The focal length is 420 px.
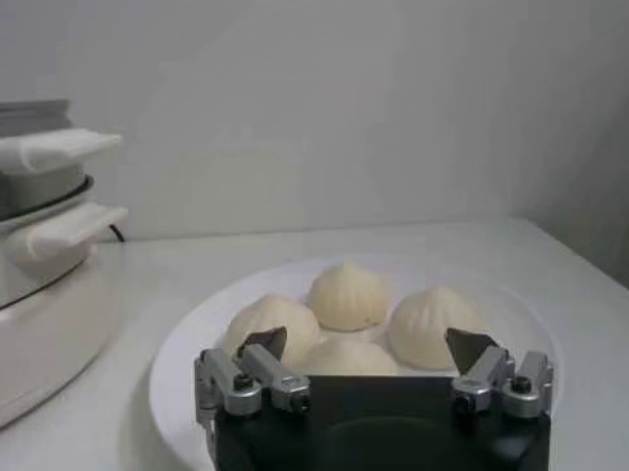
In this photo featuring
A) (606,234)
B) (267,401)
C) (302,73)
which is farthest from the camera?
(606,234)

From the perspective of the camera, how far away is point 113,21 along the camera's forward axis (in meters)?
0.56

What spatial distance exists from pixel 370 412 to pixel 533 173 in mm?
583

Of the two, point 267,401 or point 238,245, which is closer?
point 267,401

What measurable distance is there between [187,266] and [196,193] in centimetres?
14.1

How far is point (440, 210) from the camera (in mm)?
636

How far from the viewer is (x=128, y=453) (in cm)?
28.6

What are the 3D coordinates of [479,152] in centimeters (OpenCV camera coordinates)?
(24.4, -12.2, 60.0)

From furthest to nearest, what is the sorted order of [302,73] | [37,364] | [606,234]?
1. [606,234]
2. [302,73]
3. [37,364]

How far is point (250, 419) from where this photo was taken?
14.1 centimetres

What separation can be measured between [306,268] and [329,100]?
259 mm

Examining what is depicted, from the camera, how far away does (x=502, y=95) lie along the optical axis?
567 mm

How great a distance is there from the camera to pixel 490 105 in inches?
22.56

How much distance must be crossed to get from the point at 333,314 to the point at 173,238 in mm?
352

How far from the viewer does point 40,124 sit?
30.4 centimetres

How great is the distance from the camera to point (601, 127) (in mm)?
577

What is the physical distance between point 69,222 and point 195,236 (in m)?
0.33

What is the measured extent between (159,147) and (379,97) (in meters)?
0.32

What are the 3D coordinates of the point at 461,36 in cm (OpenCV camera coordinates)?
(19.6, -26.4, 54.1)

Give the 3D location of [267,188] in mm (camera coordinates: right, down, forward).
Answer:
(-69, -70, 634)

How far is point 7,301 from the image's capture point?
298mm

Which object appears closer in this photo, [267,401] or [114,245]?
[267,401]

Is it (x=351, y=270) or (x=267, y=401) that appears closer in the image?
(x=267, y=401)
